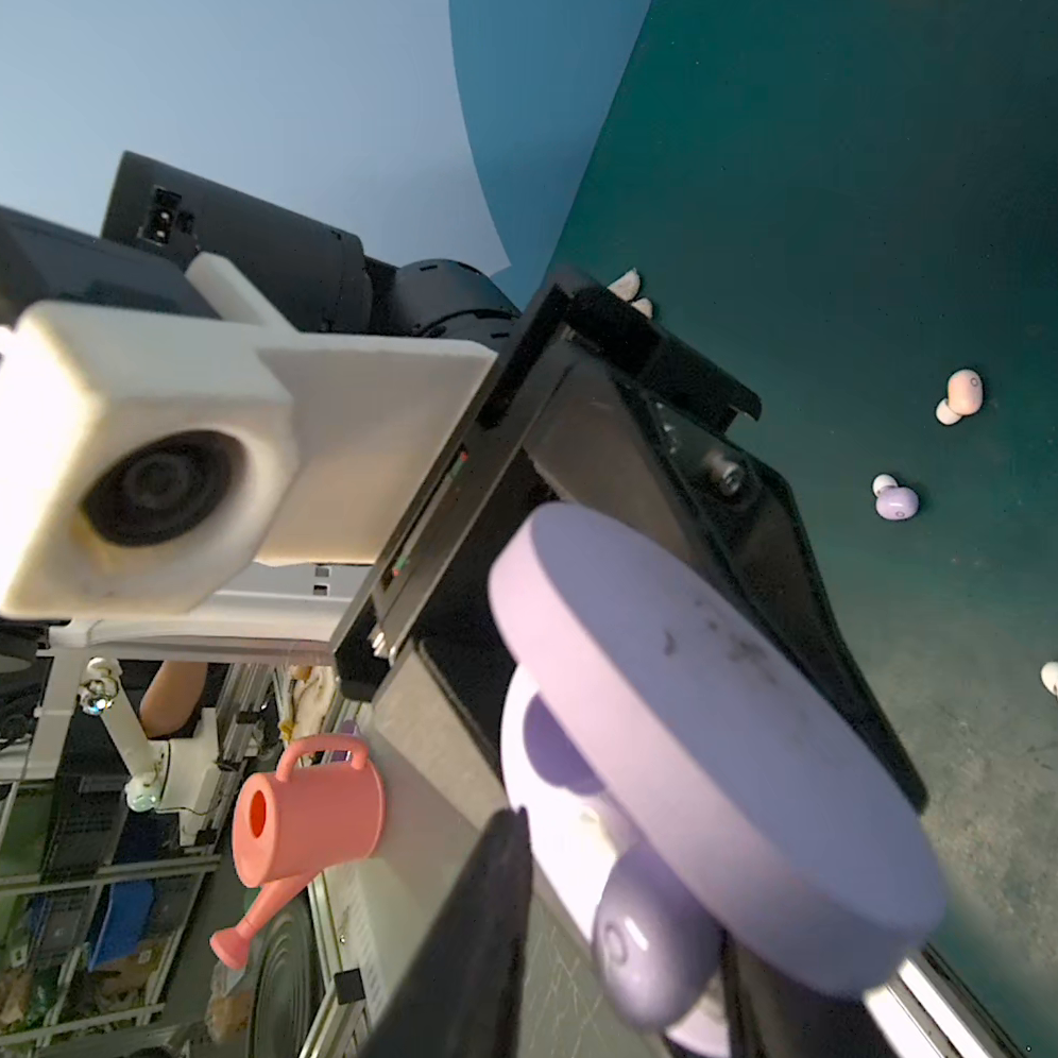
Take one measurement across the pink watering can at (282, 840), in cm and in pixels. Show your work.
True span ≈ 10.9 cm
Edge pixels: (240, 794), (315, 877)
Apparent span = sqrt((315 - 240)^2 + (877 - 794)^2) = 112 px
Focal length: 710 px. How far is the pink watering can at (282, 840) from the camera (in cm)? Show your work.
Depth = focal length * true span / apparent span = 710 * 10.9 / 112 = 69.1 cm
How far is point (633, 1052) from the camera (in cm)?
44.5
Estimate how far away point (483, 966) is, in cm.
7.3
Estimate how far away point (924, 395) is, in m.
0.39
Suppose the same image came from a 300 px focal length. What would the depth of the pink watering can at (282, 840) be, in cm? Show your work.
Depth = focal length * true span / apparent span = 300 * 10.9 / 112 = 29.2 cm
